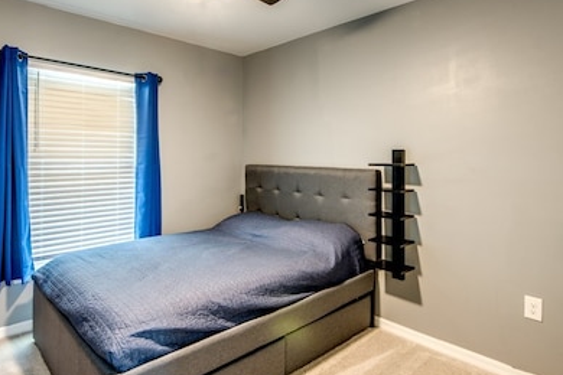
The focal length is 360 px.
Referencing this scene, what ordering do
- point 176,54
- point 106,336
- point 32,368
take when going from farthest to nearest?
point 176,54 > point 32,368 > point 106,336

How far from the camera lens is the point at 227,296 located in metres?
1.91

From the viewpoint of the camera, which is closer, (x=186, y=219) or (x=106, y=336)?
(x=106, y=336)

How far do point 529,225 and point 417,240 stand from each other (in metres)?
0.66

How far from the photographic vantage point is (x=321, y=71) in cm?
321

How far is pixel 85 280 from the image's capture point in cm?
192

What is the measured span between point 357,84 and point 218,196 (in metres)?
1.78

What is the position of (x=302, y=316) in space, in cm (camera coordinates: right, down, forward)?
(10, 76, 229)

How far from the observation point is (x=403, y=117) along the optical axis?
9.00ft

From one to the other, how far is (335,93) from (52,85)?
230 centimetres

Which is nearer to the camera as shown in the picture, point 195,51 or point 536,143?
point 536,143

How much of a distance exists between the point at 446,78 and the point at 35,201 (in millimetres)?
3073

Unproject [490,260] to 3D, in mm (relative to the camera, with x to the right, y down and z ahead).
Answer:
(1270, 429, 2463)

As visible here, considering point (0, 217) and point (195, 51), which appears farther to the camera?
point (195, 51)

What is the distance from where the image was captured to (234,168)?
389 cm

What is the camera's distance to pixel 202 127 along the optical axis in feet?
11.6

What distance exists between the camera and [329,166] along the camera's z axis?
320 cm

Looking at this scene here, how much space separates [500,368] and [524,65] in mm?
1816

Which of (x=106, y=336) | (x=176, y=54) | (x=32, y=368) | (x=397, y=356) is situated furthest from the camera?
(x=176, y=54)

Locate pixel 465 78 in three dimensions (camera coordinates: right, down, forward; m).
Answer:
(1.19, -0.73, 2.45)

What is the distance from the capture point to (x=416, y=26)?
261cm

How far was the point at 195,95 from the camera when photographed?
3.46 metres

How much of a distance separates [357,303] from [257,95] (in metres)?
2.21
